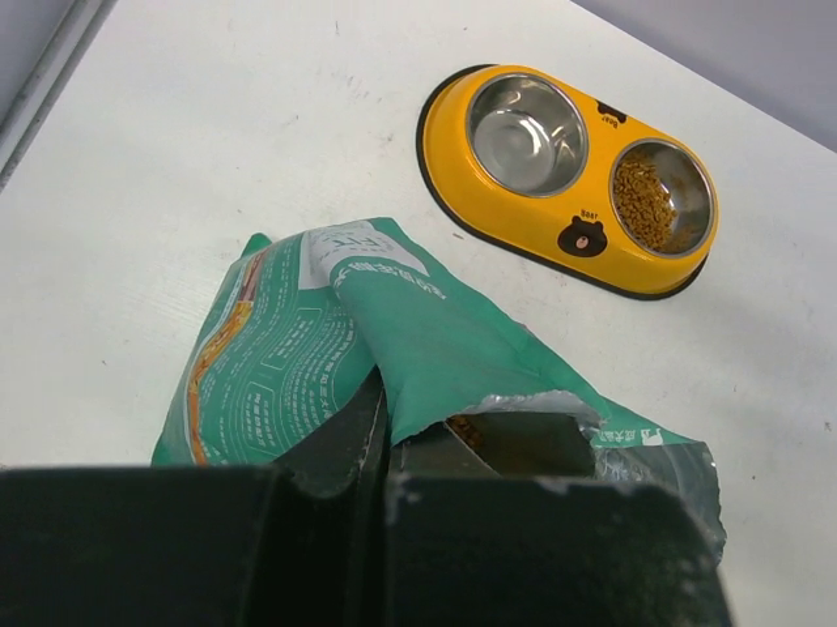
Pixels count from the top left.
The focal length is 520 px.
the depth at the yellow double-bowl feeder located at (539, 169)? About 22.3 in
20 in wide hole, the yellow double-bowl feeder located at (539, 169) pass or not Yes
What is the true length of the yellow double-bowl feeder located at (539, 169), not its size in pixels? About 13.9 in
